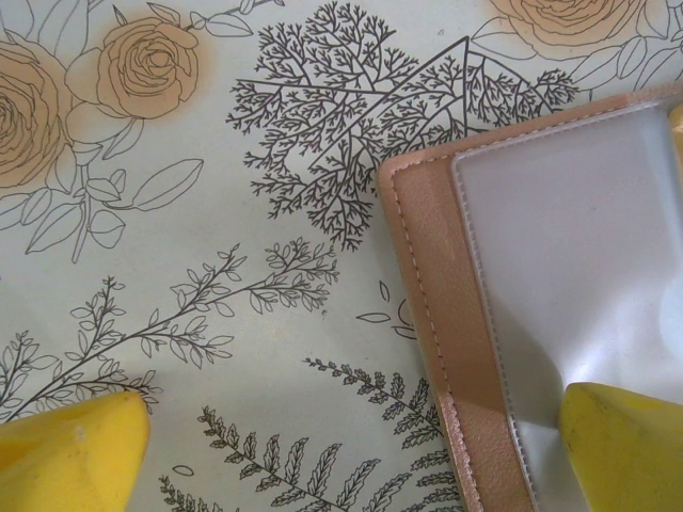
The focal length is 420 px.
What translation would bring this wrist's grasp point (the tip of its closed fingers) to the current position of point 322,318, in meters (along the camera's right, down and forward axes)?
(-0.007, -0.019, 0.007)

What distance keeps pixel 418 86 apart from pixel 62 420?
10.4 centimetres

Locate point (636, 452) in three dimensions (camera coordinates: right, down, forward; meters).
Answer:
(0.050, 0.033, 0.070)

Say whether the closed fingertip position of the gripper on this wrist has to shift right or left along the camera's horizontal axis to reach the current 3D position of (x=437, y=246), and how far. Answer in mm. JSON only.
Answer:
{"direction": "right", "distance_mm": 20}

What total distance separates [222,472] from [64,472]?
3.9cm

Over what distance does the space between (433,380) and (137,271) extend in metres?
0.077

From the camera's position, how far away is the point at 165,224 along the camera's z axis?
103mm

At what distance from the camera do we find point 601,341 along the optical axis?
9.5 cm

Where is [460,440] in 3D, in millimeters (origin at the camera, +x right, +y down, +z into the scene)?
(27, 42, 96)

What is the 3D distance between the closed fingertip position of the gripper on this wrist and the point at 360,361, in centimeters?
1.1

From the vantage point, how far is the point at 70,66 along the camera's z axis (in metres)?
0.105

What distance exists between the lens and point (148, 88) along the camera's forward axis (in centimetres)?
10.4

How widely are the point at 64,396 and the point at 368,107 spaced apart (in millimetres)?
104

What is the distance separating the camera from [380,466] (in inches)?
3.88

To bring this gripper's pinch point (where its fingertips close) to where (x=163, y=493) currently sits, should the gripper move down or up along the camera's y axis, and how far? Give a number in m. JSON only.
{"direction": "down", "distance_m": 0.024}

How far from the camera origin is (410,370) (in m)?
0.099

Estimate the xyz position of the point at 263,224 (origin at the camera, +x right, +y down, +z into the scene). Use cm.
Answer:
(-2.0, -0.8, 10.2)

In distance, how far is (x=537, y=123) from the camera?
9.8cm

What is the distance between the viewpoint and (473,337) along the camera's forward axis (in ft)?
0.317

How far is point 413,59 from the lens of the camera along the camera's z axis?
10.1cm

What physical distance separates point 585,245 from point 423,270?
0.039 meters

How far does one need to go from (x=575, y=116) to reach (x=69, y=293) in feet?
0.431
